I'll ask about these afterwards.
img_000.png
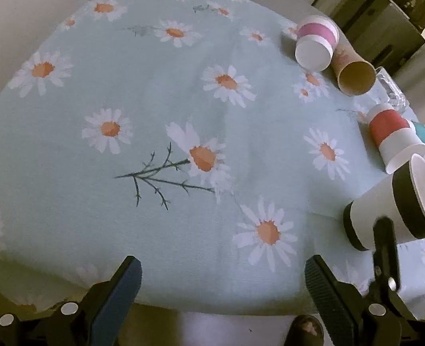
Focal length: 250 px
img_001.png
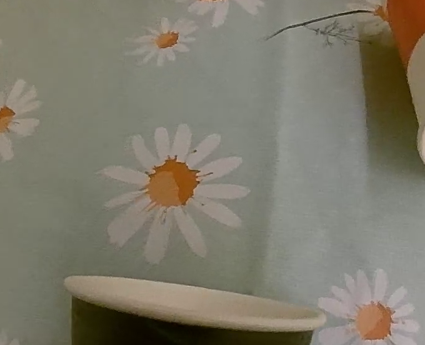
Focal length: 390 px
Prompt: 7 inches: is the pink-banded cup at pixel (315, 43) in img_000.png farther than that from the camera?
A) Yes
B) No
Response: A)

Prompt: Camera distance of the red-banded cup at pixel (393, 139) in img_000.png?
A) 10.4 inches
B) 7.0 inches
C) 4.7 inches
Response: A)

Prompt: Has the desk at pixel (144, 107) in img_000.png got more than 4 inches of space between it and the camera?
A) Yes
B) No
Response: A)

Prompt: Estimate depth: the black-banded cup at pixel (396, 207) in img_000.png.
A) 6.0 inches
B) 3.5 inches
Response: A)

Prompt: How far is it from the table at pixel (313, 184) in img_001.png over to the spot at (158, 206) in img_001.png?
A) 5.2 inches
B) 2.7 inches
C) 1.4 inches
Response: B)

